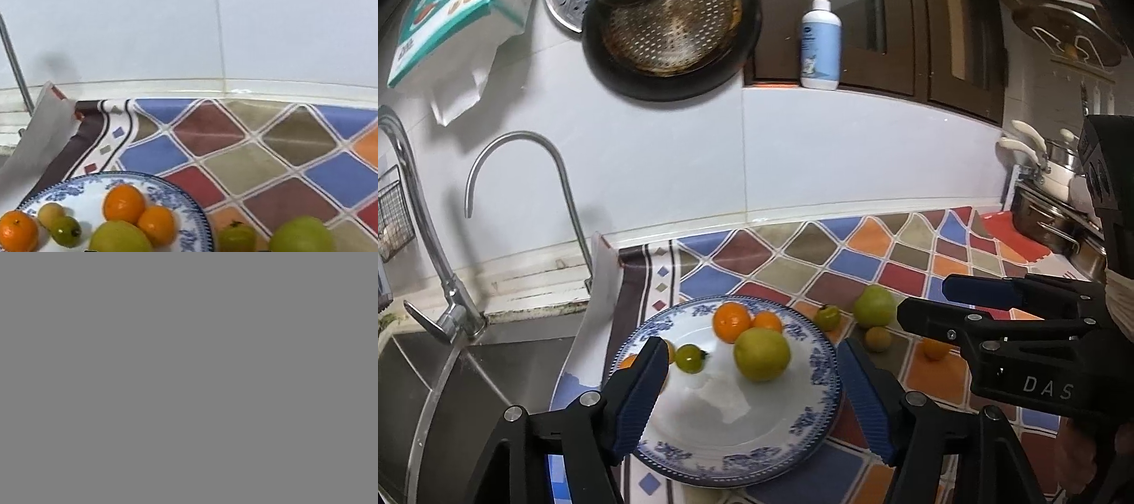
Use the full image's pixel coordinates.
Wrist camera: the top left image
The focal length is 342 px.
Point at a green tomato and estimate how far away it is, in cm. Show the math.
Position in the image: (238, 239)
Edge pixels: (217, 240), (256, 240)
Size in the image = 256 - 217 = 39 px
Actual size ≈ 3.2 cm
Distance = focal length × actual size / size in the image = 342 × 3.2 / 39 = 28.1 cm
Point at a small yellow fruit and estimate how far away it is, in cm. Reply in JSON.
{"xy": [50, 214], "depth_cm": 31.2}
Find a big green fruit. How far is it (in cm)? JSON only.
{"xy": [302, 247], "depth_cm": 22.2}
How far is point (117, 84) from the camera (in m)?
0.453
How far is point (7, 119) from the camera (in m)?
0.531
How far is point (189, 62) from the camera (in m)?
0.405
